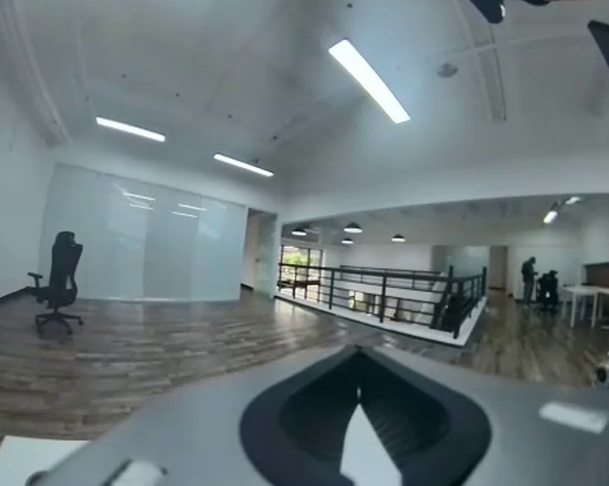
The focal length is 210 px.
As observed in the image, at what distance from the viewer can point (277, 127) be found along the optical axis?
3738 millimetres

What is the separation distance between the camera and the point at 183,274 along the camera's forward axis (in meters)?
4.008

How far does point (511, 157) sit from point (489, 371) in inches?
105.89

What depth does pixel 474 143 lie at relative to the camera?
218.9 centimetres

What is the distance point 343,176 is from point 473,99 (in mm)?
2666

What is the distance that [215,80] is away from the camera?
8.909ft

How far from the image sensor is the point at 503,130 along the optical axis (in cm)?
185.7

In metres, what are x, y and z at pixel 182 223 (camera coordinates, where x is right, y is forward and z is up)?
(-2.442, 4.052, 0.382)

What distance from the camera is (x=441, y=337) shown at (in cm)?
227.1

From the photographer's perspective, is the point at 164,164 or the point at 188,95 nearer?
the point at 188,95

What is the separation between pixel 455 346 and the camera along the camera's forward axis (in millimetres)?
2059

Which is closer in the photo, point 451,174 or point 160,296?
point 451,174

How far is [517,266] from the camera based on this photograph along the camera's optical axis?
3627 millimetres

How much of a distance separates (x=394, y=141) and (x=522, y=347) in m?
3.786

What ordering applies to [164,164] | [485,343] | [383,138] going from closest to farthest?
1. [485,343]
2. [383,138]
3. [164,164]

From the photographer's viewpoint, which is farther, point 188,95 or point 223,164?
point 223,164

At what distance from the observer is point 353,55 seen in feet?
4.257

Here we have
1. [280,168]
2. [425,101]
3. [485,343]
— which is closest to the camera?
[485,343]

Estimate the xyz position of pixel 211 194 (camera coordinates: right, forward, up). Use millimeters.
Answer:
(-2007, 4416, 1019)

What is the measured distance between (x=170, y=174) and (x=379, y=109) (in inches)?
158.77

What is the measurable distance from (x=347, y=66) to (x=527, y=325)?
4.919 meters

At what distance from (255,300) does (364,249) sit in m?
3.100

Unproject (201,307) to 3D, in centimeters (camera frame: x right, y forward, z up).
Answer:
(-193.3, 374.6, -117.5)
